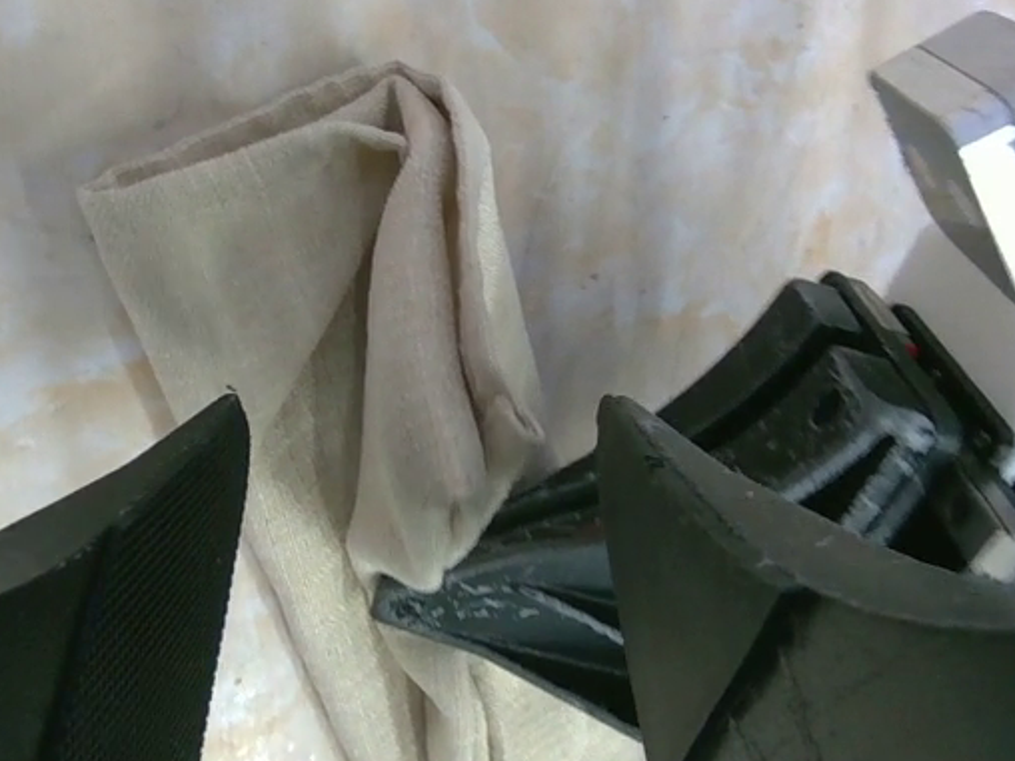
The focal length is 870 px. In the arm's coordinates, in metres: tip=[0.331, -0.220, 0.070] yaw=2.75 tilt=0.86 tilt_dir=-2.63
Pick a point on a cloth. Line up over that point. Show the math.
Cloth: pixel (300, 236)
Where the gripper would land: (378, 397)
Gap right in the picture ≈ 0.000 m
Gap up in the picture ≈ 0.026 m
Picture right, in the arm's axes = (cos(yaw), sin(yaw)) = (cos(2.75), sin(2.75)) = (-0.924, 0.382)
Picture up, in the arm's axes = (-sin(yaw), cos(yaw)) = (-0.382, -0.924)
Move = gap right × picture right + gap up × picture up = 0.000 × (-0.924, 0.382) + 0.026 × (-0.382, -0.924) = (-0.010, -0.024) m
New position = tip + move = (0.331, -0.220) + (-0.010, -0.024) = (0.321, -0.244) m
Length of the move = √((-0.010)² + (-0.024)²) = 0.026 m
Already lined up (within 0.02 m)? 0.026 ≥ 0.02, so no
